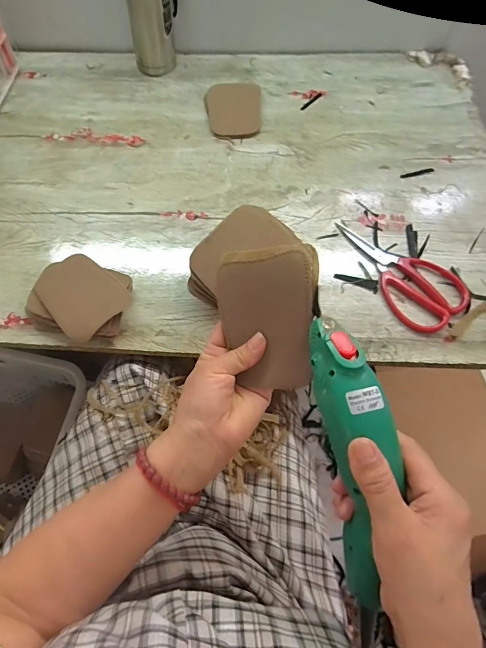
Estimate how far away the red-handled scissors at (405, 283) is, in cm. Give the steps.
Edges: (339, 233), (467, 287)
True size parallel to the image plane ≈ 18.6 cm
Apparent size = sqrt((467 - 339)^2 + (287 - 233)^2) = 139 px
Focal length ≈ 370 px
Distance = focal length * true size / apparent size = 370 * 18.6 / 139 = 49.5 cm
